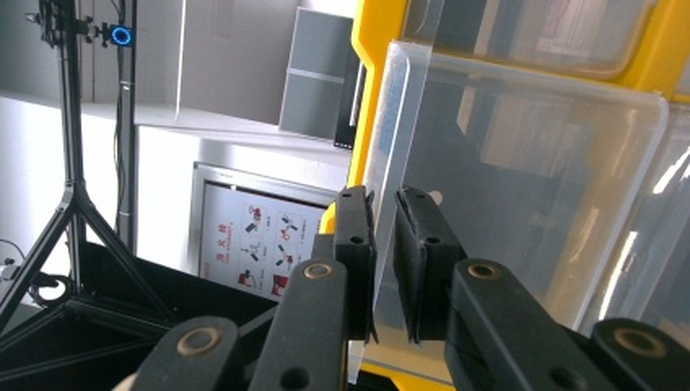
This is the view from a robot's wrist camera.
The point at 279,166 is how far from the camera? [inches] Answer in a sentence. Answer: The depth of the point at 279,166 is 52.9 inches.
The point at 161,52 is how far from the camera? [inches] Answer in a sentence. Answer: The depth of the point at 161,52 is 76.0 inches.
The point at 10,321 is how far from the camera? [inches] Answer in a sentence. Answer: The depth of the point at 10,321 is 47.6 inches.
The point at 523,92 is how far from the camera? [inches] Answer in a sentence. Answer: The depth of the point at 523,92 is 3.9 inches.
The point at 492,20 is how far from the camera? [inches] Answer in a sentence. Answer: The depth of the point at 492,20 is 4.9 inches.
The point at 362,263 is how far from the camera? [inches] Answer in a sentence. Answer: The depth of the point at 362,263 is 3.0 inches.
